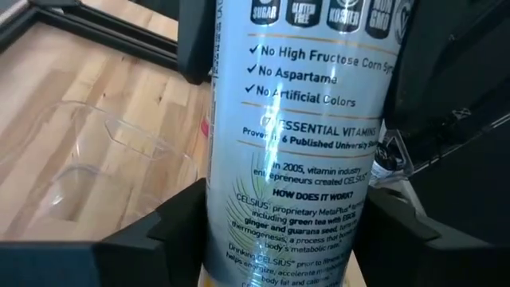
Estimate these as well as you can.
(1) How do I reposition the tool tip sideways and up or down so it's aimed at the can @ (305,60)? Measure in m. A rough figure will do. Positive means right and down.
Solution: [+0.00, -0.05]
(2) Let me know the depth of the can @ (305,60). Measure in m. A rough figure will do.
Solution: 0.06
